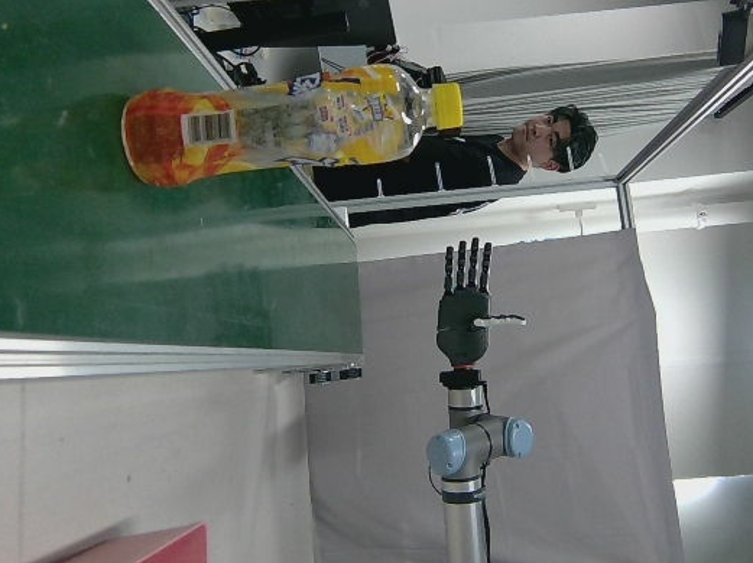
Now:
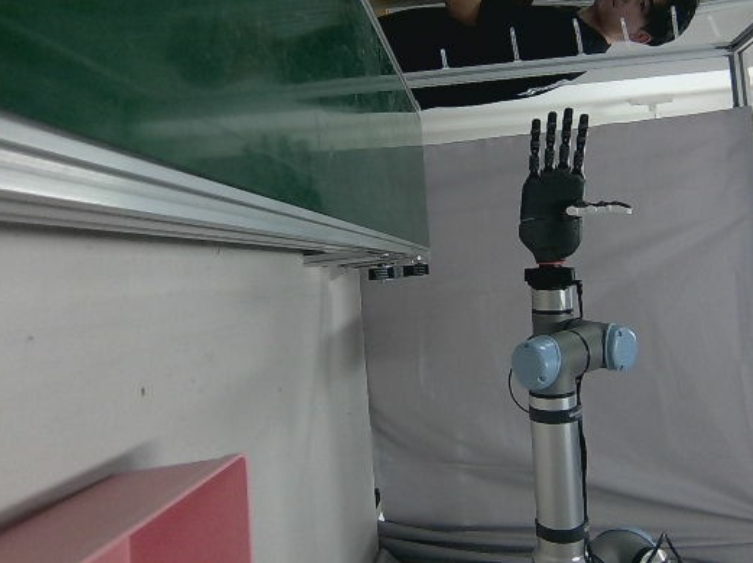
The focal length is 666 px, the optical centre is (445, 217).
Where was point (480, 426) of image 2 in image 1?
[411, 513]
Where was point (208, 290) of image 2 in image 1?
[177, 399]
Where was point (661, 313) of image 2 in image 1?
[566, 406]
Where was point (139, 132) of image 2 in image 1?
[171, 333]
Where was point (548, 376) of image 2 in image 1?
[455, 463]
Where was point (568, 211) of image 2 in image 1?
[476, 323]
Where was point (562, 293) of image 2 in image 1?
[473, 392]
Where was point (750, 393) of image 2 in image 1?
[644, 476]
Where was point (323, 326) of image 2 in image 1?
[268, 424]
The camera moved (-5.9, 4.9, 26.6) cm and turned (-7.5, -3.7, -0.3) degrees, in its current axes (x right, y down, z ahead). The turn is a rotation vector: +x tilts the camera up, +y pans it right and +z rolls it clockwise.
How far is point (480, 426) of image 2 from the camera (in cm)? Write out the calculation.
Match in image 1: (411, 513)
Lens distortion: small
Without the rotation = (411, 513) rotated by (7.5, 3.7, 0.3) degrees = (453, 413)
Parallax in x = 453 - 480 = -27 px
Pixels from centre = 453 - 445 = 8 px
Depth = (focal length × move right - pixels from centre × move ahead) / parallax = (666 × (-5.9) - 8 × 26.6) / (-27) = (-3929.4 - 212.8) / (-27) = -4142.2 / (-27) = 153.4 cm
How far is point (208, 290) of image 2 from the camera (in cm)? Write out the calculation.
Match in image 1: (177, 399)
Lens distortion: small
Without the rotation = (177, 399) rotated by (7.5, 3.7, 0.3) degrees = (231, 304)
Parallax in x = 231 - 208 = 23 px
Pixels from centre = 231 - 445 = -214 px
Depth = (focal length × move right - pixels from centre × move ahead) / parallax = (666 × (-5.9) - (-214) × 26.6) / 23 = (-3929.4 - (-5692.4)) / 23 = 1763 / 23 = 76.7 cm
